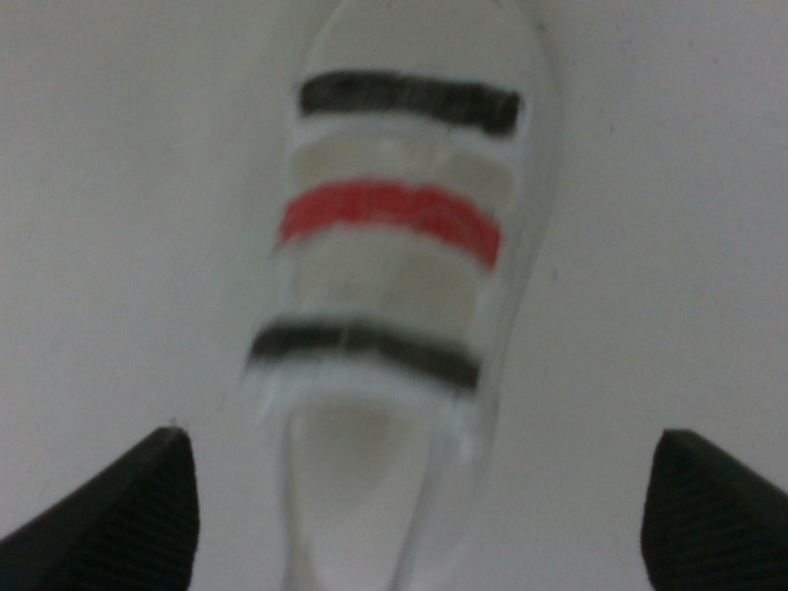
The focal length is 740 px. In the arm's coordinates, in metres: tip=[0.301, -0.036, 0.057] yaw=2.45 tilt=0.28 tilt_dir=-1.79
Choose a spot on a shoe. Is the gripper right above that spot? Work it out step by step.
Shoe: at (386, 279)
Where the gripper would land: (433, 414)
Error right in the image ~ -0.005 m
Error up in the image ~ 0.035 m
Image right, in the arm's axes = (cos(yaw), sin(yaw)) = (cos(2.45), sin(2.45)) = (-0.770, 0.638)
Image up, in the arm's axes = (-sin(yaw), cos(yaw)) = (-0.638, -0.770)
Move = error right * image right + error up * image up = -0.005 * (-0.770, 0.638) + 0.035 * (-0.638, -0.770) = (-0.018, -0.030) m
New position = tip + move = (0.301, -0.036) + (-0.018, -0.030) = (0.283, -0.066) m
Distance to move = sqrt((-0.018)**2 + (-0.030)**2) = 0.035 m
Lined up (within 0.02 m)? 0.035 >= 0.02, so no
